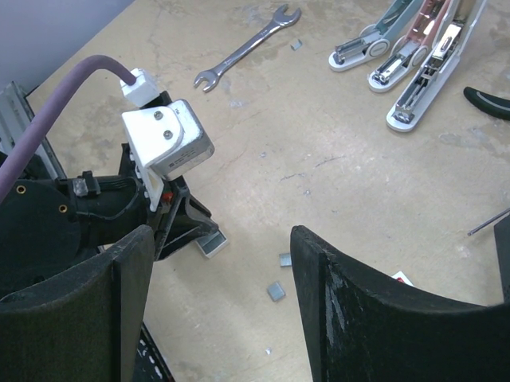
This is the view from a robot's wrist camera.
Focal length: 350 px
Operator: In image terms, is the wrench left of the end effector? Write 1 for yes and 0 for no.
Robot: 0
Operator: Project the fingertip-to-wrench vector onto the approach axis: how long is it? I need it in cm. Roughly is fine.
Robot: Around 39 centimeters
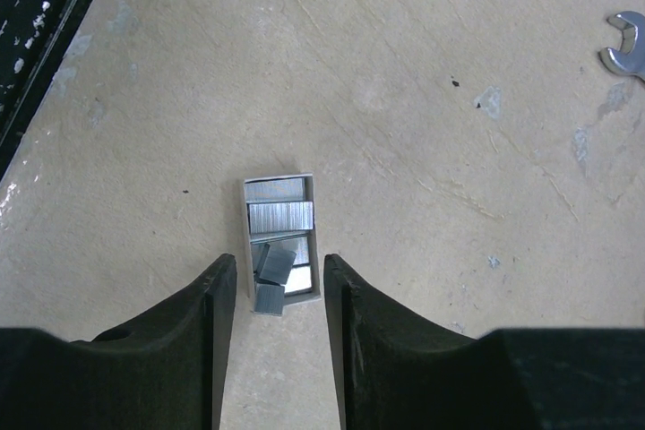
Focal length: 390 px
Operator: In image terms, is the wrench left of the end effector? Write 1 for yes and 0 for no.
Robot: 0
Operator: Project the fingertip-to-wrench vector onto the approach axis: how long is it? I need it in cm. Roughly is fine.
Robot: Around 13 centimeters
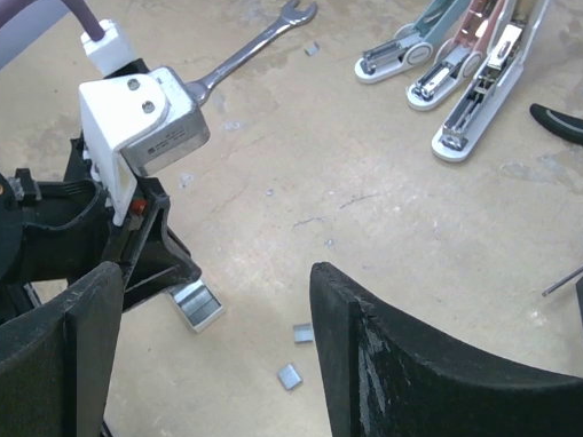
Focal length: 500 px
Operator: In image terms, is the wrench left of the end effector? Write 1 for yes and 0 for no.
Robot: 0
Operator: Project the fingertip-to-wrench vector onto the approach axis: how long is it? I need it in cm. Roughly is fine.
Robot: Around 40 centimeters
